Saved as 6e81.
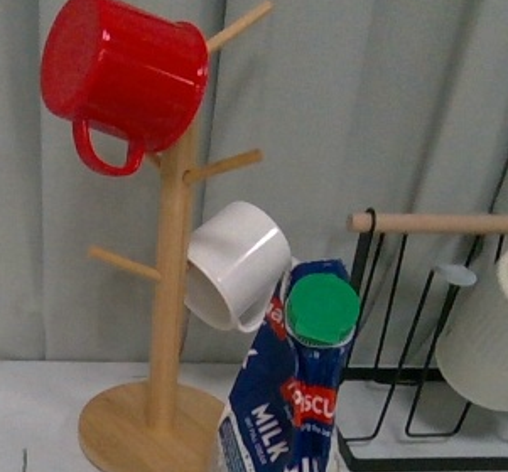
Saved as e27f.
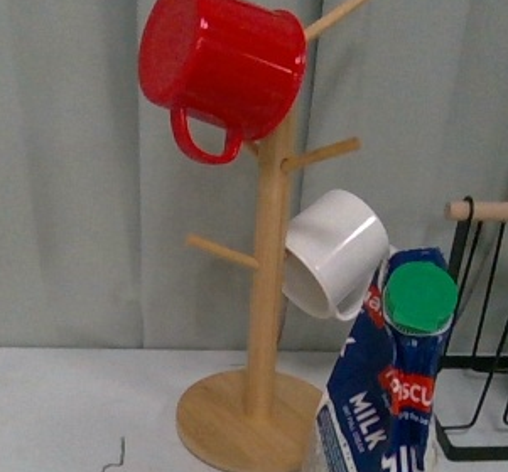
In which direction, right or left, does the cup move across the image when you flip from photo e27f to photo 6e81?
left
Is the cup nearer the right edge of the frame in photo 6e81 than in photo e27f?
no
